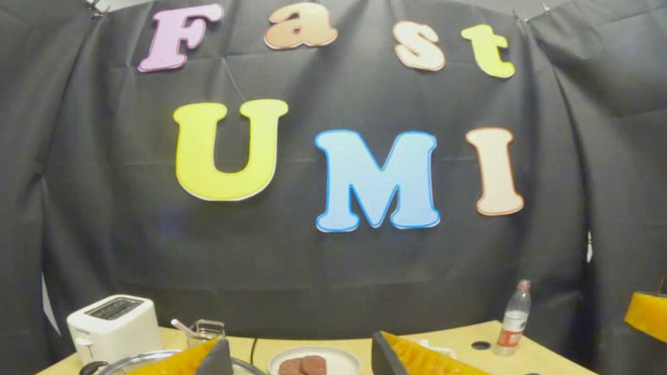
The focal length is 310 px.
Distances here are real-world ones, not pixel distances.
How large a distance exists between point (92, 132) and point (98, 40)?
506 millimetres

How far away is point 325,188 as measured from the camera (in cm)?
86.5

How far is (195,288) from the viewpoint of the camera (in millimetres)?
774

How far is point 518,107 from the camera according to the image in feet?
3.15

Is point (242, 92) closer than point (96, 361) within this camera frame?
No

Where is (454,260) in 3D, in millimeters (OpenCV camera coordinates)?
(382, 255, 867)

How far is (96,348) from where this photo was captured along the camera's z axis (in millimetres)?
364

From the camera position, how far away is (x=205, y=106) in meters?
0.83

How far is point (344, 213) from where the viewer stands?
0.86 meters

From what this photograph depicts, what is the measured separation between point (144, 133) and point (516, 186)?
4.075 feet

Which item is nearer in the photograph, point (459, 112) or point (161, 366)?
point (161, 366)

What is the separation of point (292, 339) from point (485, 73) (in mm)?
1237

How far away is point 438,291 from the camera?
0.85 meters

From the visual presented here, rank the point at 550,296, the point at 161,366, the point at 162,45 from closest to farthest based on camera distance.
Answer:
1. the point at 161,366
2. the point at 550,296
3. the point at 162,45

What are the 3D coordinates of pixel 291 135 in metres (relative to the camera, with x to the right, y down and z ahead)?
(-0.121, -0.173, 0.873)

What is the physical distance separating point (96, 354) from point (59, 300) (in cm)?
59.4

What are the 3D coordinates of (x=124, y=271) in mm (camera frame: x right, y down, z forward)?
(-639, 296, 739)

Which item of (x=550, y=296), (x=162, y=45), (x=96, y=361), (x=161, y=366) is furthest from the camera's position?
(x=162, y=45)

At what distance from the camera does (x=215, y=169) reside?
2.704 ft

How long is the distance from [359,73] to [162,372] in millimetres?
1000

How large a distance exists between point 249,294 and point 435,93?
0.94m

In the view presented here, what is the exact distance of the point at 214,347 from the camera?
124mm

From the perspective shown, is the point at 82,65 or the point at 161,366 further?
the point at 82,65
